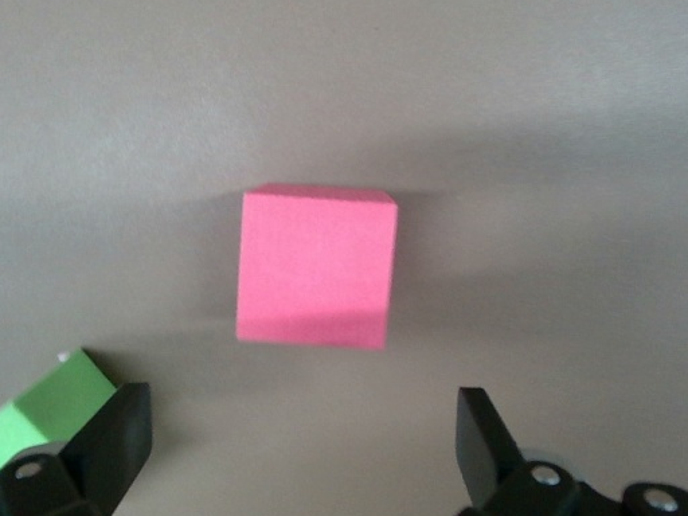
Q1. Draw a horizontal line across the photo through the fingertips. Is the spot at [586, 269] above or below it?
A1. above

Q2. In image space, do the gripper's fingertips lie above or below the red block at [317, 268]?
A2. below

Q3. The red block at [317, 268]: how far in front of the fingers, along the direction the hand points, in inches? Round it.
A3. 2

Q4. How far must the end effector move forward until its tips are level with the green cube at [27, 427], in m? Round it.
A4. 0.05

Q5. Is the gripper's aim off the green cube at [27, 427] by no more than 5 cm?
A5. no

